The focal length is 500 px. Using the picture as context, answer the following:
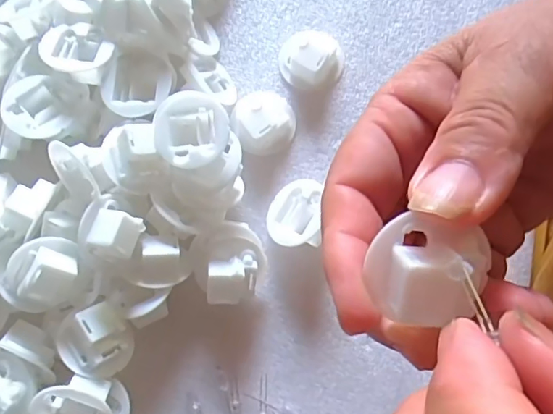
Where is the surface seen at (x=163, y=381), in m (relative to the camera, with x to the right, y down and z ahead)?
(-0.053, 0.081, 0.235)

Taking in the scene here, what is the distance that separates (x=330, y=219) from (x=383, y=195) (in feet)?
0.06

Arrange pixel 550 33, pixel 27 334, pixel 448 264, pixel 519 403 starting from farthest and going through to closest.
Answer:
pixel 27 334 > pixel 550 33 > pixel 448 264 > pixel 519 403

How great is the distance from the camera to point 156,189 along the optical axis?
0.23 m

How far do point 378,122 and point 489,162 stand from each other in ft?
0.13

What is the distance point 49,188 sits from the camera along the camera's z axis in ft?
0.75

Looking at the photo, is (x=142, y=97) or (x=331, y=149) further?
(x=331, y=149)

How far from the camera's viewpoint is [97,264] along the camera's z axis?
0.694 feet

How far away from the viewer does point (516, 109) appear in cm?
12.7

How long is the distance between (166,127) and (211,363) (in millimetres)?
111

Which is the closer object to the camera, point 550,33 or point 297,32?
point 550,33

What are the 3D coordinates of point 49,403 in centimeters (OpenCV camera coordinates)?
(-9.2, 8.0, 20.4)

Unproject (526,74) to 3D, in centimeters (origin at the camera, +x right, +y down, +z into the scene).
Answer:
(6.5, -3.5, 13.1)

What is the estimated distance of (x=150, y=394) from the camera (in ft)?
0.76

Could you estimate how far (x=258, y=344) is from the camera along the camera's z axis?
0.24 m

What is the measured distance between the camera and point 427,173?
0.417ft

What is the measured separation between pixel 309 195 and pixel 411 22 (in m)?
0.12

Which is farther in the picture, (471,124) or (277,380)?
(277,380)

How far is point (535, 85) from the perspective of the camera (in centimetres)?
12.9

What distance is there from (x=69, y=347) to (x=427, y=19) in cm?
24.0

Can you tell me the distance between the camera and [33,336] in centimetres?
22.3

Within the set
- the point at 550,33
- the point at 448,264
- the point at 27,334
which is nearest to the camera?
the point at 448,264

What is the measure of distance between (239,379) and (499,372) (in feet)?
0.54
